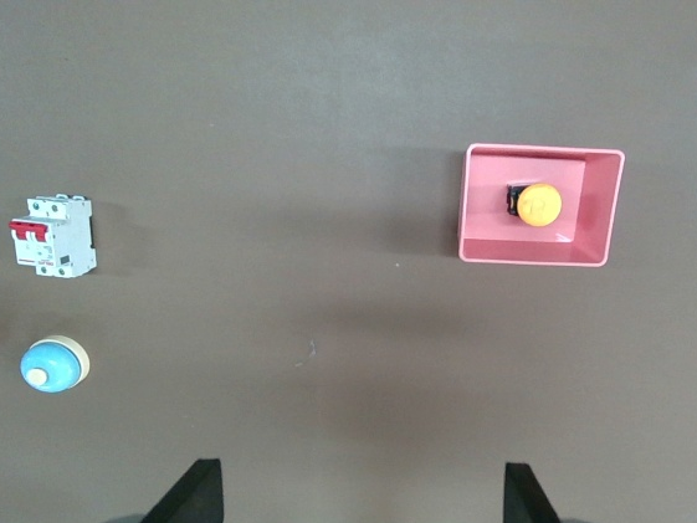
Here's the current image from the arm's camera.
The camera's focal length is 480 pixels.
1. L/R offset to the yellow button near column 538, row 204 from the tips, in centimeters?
13.8 to the right
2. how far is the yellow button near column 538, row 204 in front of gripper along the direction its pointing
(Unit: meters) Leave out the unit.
0.280
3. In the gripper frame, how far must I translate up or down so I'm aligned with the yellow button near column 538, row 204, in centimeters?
11.4 up
